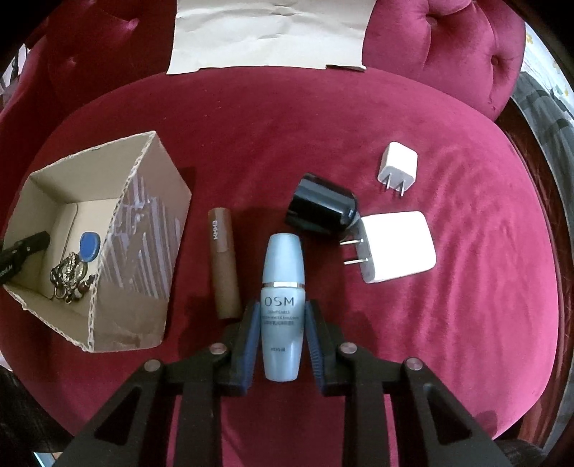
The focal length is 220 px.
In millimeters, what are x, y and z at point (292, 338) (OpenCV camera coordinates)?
(5, 48, 112)

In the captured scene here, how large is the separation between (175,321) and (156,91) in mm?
307

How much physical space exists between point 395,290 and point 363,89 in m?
0.24

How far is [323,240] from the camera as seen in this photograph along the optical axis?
0.15 metres

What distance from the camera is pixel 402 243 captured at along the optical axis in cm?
12.5

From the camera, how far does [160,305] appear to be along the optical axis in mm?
119

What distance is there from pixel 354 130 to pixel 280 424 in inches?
9.92

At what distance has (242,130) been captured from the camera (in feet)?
0.60

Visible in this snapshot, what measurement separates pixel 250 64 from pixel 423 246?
12.30 inches

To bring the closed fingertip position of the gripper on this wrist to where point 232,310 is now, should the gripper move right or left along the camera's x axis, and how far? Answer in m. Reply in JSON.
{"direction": "left", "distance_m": 0.031}

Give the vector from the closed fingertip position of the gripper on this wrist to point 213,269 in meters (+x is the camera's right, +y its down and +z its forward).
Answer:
(-0.045, -0.024, 0.004)

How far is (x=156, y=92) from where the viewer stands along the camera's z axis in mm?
216

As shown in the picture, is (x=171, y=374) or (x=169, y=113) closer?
(x=171, y=374)

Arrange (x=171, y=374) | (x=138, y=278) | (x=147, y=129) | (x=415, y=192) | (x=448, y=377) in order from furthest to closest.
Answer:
(x=147, y=129) → (x=415, y=192) → (x=448, y=377) → (x=138, y=278) → (x=171, y=374)

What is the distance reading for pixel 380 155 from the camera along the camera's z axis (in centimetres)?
17.5

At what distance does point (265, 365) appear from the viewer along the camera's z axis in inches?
4.45

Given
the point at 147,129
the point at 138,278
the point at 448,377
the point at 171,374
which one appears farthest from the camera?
the point at 147,129

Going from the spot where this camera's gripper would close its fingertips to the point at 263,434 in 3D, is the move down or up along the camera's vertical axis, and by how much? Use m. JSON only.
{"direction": "down", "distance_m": 0.087}

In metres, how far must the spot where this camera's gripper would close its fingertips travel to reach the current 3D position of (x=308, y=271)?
0.03

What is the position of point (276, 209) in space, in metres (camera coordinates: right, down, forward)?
(-0.005, -0.029, 0.157)

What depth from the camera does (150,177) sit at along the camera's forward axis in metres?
0.10

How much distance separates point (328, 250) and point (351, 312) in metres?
0.04

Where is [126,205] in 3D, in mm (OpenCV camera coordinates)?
(-72, -20, 82)

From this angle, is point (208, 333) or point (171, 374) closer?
point (171, 374)

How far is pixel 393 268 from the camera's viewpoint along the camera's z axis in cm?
12.2

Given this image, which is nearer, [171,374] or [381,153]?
[171,374]

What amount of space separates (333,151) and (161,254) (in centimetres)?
15.6
